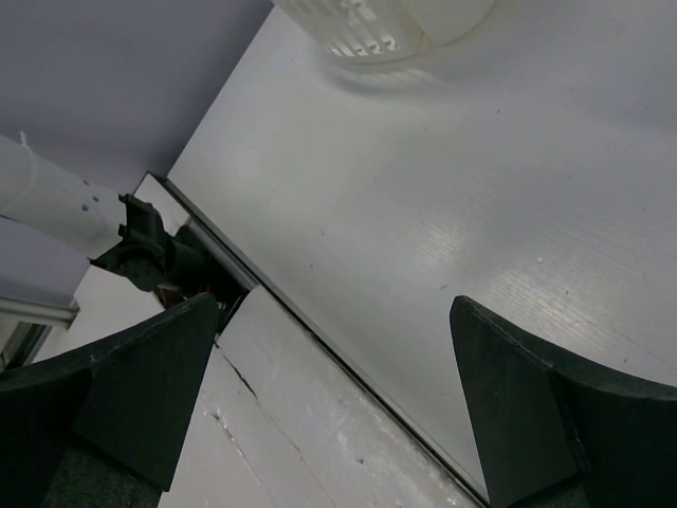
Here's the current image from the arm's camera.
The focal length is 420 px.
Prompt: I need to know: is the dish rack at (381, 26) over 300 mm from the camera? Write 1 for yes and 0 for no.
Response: 1

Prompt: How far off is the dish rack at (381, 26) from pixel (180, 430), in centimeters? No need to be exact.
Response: 43 cm.

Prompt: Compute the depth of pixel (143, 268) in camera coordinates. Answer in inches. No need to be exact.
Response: 19 in.

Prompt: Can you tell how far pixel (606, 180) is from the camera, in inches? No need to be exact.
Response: 13 in.

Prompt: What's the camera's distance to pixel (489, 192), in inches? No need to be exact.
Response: 15 in.

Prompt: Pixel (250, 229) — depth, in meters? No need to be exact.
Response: 0.55 m.

